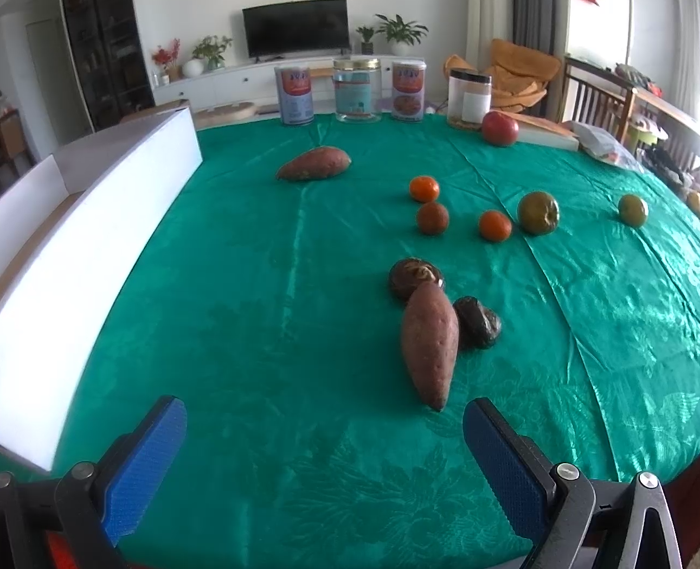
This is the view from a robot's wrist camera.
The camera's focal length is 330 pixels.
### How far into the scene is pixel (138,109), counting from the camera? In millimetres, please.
Pixel (138,109) sits about 2411 mm away.

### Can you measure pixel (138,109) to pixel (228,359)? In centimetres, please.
I get 338.1 cm.

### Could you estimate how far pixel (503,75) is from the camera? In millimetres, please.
I'd estimate 1875 mm.

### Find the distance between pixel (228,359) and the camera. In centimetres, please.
22.5 cm, roughly.

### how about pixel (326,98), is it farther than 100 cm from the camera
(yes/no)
yes

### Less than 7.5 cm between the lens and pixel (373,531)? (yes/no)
no

